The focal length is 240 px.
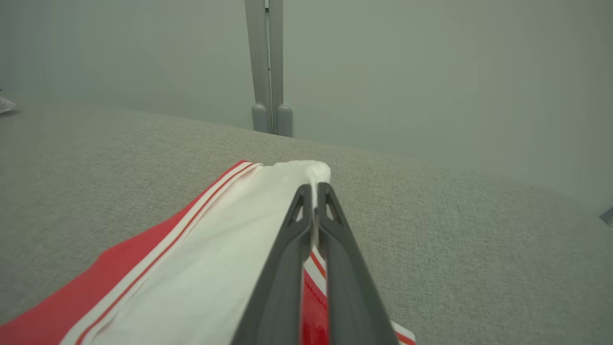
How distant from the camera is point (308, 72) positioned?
0.537 metres

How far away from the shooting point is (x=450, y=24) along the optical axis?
1.379 ft

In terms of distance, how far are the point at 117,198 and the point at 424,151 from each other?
24.82 inches

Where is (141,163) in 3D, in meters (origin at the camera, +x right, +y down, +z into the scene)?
(-0.169, -0.009, 0.239)

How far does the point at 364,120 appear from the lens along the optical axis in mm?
589

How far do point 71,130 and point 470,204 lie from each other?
463 millimetres

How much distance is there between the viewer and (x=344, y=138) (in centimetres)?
64.0

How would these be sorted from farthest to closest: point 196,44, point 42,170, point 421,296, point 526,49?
1. point 196,44
2. point 526,49
3. point 42,170
4. point 421,296

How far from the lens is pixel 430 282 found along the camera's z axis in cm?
17.5

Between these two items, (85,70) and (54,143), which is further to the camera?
(85,70)

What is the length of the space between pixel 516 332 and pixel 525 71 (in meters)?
0.510

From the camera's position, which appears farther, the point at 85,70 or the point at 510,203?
the point at 85,70

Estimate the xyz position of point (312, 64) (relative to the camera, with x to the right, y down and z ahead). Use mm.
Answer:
(15, -240, 523)

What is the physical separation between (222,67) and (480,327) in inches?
24.61

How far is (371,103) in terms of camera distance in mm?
555

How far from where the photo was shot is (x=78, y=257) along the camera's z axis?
0.532 feet

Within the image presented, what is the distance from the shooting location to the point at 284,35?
0.493 metres
